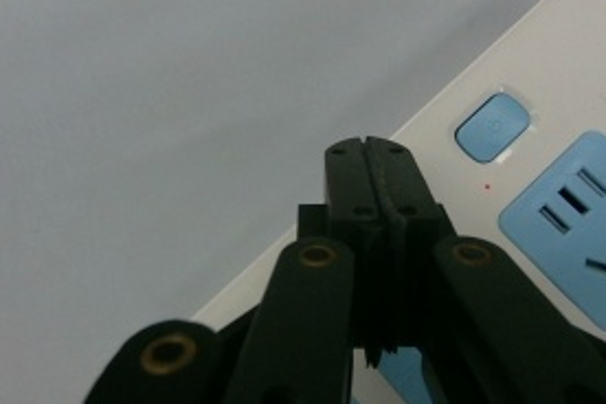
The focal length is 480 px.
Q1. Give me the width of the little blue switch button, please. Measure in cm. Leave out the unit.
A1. 1.2

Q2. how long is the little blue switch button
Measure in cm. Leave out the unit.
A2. 1.8

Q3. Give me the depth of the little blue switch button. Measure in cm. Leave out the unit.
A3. 11.7

